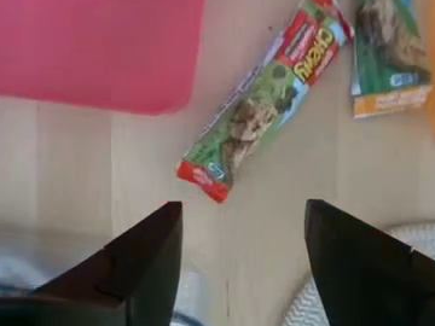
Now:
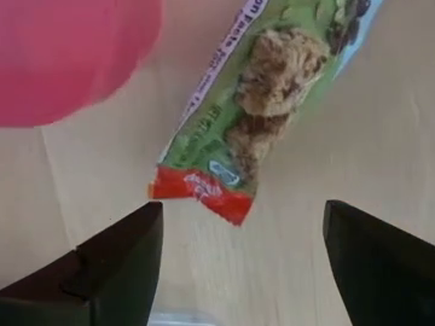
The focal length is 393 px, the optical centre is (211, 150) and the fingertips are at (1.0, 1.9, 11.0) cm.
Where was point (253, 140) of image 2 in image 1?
[234, 151]
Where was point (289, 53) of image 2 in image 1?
[257, 110]
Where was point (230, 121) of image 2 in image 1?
[224, 139]
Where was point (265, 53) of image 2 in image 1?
[245, 109]
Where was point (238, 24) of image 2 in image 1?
[233, 94]
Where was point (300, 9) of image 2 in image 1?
[264, 90]
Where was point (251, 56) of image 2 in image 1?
[238, 109]
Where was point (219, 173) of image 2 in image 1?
[213, 170]
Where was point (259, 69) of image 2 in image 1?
[241, 116]
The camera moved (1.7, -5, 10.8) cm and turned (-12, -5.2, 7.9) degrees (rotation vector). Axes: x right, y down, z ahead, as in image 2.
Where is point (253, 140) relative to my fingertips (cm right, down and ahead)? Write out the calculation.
Match in image 1: (234, 151)
Lens distortion: small
Without the rotation = (234, 151) rotated by (12, 5.2, -7.9) degrees = (265, 61)
Parallax in y = 61 - 140 = -79 px
Pixels from centre = 61 - 150 = -89 px
Depth = (focal length × move down - pixels from centre × move ahead) / parallax = (393 × (-5) - (-89) × 10.8) / (-79) = (-1965 - (-961.2)) / (-79) = -1003.8 / (-79) = 12.7 cm
Right of the camera = (x - centre x) × depth / focal length = (253 - 211) × 12.7 / 393 = 1.4 cm
Down from the camera = (y - centre y) × depth / focal length = (140 - 150) × 12.7 / 393 = -0.3 cm
From the fingertips = (right, down, depth) - fingertips = (1.4, -0.3, 12.7) - (1.0, 1.9, 11.0) = (0.4, -2.2, 1.7) cm
Is that point where the fingertips would close? no
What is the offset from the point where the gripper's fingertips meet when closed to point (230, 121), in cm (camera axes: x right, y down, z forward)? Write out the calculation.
Match in image 1: (224, 139)
Lens distortion: small
Without the rotation = (224, 139) rotated by (12, 5.2, -7.9) degrees = (253, 50)
Parallax in y = 50 - 121 = -71 px
Pixels from centre = 50 - 150 = -100 px
Depth = (focal length × move down - pixels from centre × move ahead) / parallax = (393 × (-5) - (-100) × 10.8) / (-71) = (-1965 - (-1080)) / (-71) = -885 / (-71) = 12.5 cm
Right of the camera = (x - centre x) × depth / focal length = (230 - 211) × 12.5 / 393 = 0.6 cm
Down from the camera = (y - centre y) × depth / focal length = (121 - 150) × 12.5 / 393 = -0.9 cm
From the fingertips = (right, down, depth) - fingertips = (0.6, -0.9, 12.5) - (1.0, 1.9, 11.0) = (-0.4, -2.8, 1.5) cm
Is that point where the fingertips would close? no
